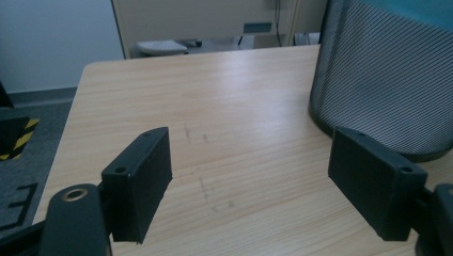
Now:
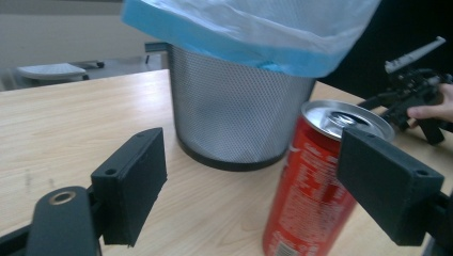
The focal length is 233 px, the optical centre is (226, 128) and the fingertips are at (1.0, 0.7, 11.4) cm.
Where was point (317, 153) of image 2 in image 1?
out of view
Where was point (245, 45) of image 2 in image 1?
out of view
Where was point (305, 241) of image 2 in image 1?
out of view
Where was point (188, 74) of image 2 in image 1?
[360, 40]
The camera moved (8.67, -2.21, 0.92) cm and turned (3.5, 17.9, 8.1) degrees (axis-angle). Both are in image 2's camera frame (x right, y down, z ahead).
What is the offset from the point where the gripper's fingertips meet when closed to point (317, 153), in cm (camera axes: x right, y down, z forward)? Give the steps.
Same point in image 1: out of view, so can't triangulate
Depth ≈ 12.9 cm
Right of the camera = (x - centre x) · depth / focal length = (317 - 226) · 12.9 / 233 = 5.0 cm
Down from the camera = (y - centre y) · depth / focal length = (153 - 128) · 12.9 / 233 = 1.4 cm
From the fingertips = (right, down, depth) - fingertips = (5.0, 1.4, 12.9) - (1.0, 0.7, 11.4) = (4.0, 0.7, 1.5) cm
Would closing now pinch that exact spot? maybe
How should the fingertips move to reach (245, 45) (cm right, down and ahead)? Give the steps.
Same point in image 1: out of view, so can't triangulate
Depth ≈ 20.6 cm
Right of the camera = (x - centre x) · depth / focal length = (245 - 226) · 20.6 / 233 = 1.7 cm
Down from the camera = (y - centre y) · depth / focal length = (45 - 128) · 20.6 / 233 = -7.3 cm
From the fingertips = (right, down, depth) - fingertips = (1.7, -7.3, 20.6) - (1.0, 0.7, 11.4) = (0.7, -8.0, 9.2) cm
Would closing now pinch that exact spot? no
